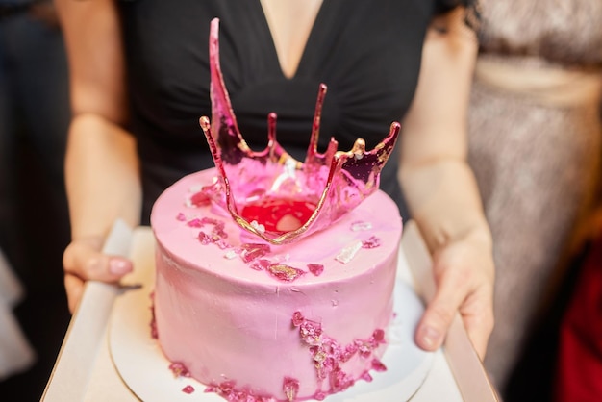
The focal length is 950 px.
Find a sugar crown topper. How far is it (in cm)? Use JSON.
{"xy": [281, 176], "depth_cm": 73.6}
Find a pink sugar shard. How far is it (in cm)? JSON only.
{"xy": [285, 272], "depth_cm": 63.2}
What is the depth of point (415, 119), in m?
0.91
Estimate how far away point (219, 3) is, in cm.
80.0
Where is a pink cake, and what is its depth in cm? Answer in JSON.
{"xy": [272, 296], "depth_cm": 63.0}
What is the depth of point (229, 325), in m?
0.65
